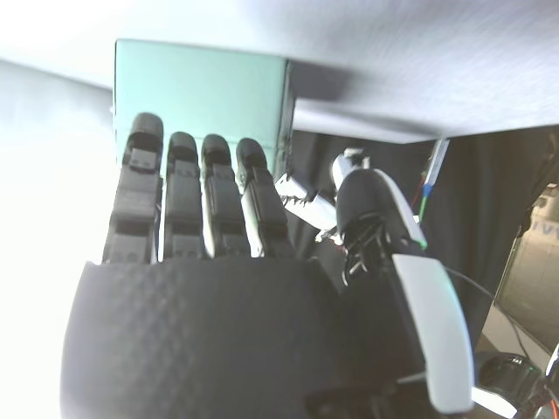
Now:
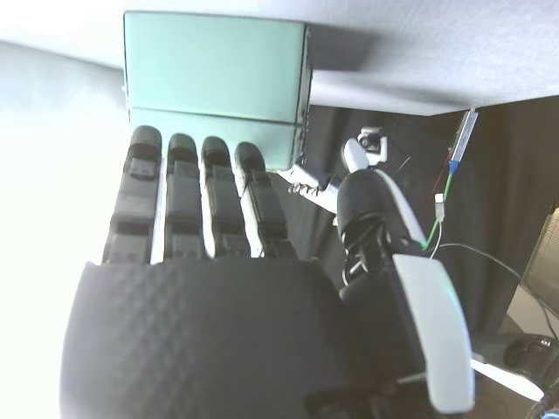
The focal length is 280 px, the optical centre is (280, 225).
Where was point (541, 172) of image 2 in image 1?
[509, 197]
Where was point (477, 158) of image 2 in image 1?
[449, 183]
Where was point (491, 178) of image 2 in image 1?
[463, 202]
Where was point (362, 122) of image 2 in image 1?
[342, 147]
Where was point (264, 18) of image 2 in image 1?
[249, 52]
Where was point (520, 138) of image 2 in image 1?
[488, 165]
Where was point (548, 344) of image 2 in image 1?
[520, 362]
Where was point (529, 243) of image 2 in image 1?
[500, 265]
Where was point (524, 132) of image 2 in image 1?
[492, 160]
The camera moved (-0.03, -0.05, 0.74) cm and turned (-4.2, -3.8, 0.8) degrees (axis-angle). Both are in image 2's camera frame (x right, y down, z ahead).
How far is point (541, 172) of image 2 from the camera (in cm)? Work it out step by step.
Match in image 1: (509, 197)
Lens distortion: too large to triangulate
Estimated depth ≈ 81.2 cm
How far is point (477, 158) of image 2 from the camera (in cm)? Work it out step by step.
Match in image 1: (449, 183)
Lens distortion: too large to triangulate
Estimated depth ≈ 79.8 cm
